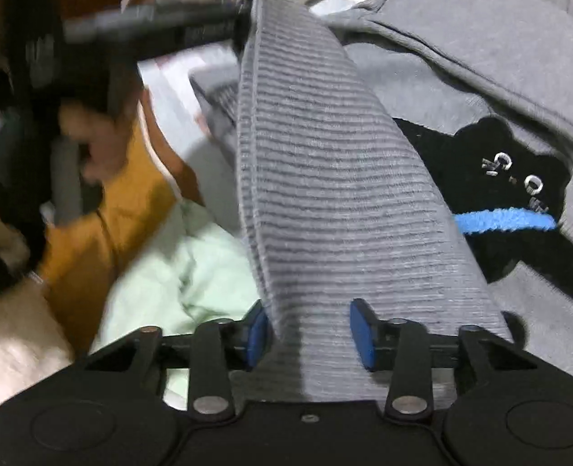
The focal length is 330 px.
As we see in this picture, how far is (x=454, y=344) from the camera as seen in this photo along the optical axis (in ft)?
0.272

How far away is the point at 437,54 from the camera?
235 millimetres

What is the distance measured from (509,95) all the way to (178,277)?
0.943ft

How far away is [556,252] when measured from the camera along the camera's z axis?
15.5 cm

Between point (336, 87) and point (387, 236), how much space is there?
7.1 centimetres

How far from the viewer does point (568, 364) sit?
12.6 cm

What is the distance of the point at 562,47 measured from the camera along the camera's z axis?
193 mm

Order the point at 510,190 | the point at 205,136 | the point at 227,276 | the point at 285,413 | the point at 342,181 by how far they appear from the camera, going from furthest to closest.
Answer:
the point at 205,136
the point at 227,276
the point at 510,190
the point at 342,181
the point at 285,413

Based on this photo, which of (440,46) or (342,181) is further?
(440,46)

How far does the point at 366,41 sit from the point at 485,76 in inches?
5.03

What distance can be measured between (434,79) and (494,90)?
5.4 cm

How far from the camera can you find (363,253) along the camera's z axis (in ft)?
0.473

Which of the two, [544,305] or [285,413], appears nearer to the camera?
[285,413]

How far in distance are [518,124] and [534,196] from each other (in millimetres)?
64

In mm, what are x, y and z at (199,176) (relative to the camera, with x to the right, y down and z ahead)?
(-77, -50, 290)

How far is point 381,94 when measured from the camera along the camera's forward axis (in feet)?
0.833

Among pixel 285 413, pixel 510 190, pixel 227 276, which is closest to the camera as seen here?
pixel 285 413

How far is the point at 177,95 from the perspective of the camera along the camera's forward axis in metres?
0.373

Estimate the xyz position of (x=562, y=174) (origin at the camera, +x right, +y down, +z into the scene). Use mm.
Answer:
(187, -40, 168)

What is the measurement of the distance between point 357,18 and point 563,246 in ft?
0.939

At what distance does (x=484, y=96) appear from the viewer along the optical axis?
215 mm

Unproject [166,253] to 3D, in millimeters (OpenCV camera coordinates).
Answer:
(-97, 16, 258)

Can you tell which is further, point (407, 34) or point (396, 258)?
point (407, 34)
